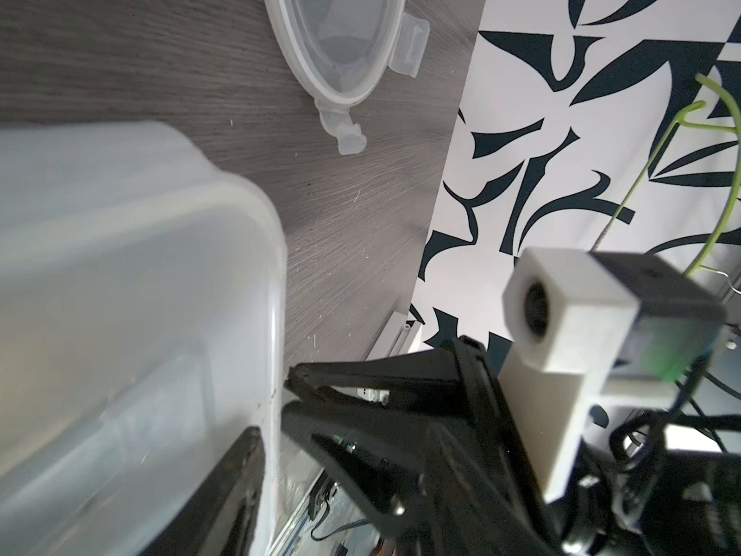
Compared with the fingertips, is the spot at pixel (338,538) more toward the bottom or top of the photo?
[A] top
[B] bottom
[B] bottom
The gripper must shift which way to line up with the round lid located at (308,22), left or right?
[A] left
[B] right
[A] left
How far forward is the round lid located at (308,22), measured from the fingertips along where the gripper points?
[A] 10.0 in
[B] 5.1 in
[B] 5.1 in
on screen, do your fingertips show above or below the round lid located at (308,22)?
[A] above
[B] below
[B] below
